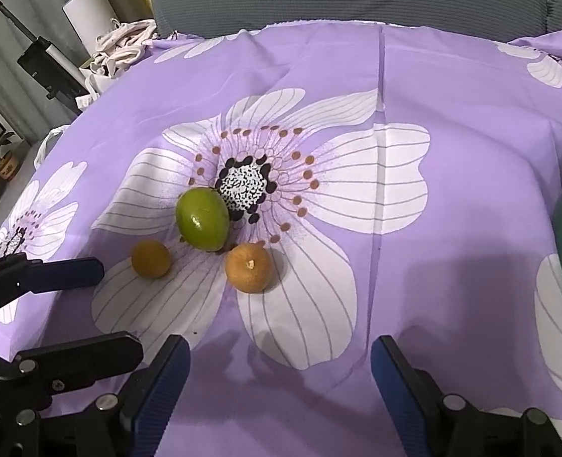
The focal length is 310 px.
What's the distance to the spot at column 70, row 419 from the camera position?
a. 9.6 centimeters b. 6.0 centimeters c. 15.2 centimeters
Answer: b. 6.0 centimeters
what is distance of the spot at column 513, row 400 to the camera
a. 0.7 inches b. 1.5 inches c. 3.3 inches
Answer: c. 3.3 inches
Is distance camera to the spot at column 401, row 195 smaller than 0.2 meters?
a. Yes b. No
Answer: a. Yes
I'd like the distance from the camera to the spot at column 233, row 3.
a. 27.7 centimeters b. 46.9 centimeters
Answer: b. 46.9 centimeters
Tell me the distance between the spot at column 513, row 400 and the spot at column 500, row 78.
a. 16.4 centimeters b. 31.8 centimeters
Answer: b. 31.8 centimeters
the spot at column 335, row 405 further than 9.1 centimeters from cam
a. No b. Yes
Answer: b. Yes
